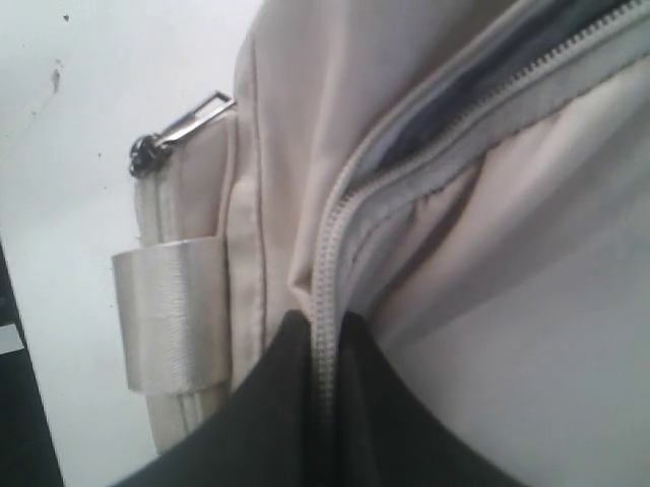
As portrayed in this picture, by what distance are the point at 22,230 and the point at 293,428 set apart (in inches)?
11.24

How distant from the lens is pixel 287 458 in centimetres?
6.4

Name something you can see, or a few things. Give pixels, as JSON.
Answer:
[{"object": "grey zipper", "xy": [325, 274]}]

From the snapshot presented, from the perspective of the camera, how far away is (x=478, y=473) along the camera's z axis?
62 millimetres

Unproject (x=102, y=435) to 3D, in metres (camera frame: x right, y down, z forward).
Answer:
(-0.113, 0.109, 0.258)

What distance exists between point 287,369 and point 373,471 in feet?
0.100

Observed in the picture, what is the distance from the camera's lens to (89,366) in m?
0.268

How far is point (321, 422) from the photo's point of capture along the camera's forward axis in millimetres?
99

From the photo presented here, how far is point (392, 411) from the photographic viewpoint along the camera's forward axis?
0.078m

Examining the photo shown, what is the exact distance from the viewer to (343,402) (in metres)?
0.083

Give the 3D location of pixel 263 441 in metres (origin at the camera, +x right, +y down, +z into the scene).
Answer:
(-0.008, 0.030, 0.068)

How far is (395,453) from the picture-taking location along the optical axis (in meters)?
0.066

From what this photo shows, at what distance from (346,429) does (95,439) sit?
0.235 meters

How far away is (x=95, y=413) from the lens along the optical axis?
0.860 feet
